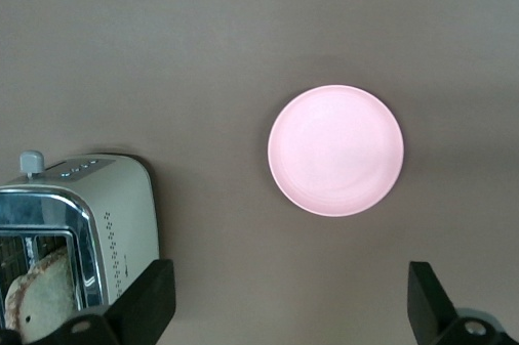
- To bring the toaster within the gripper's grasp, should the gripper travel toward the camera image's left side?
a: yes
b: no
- a
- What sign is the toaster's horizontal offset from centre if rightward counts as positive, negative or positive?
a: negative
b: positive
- a
